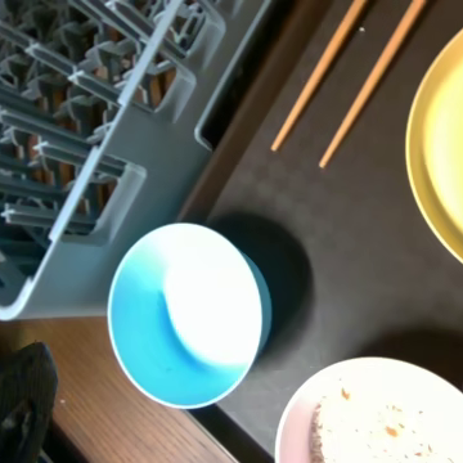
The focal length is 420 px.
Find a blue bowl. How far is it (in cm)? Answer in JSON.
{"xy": [188, 314], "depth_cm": 32.2}
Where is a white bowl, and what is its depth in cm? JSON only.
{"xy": [385, 378], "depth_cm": 23.8}
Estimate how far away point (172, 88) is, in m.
0.276
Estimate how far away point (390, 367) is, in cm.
22.5
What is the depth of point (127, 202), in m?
0.287
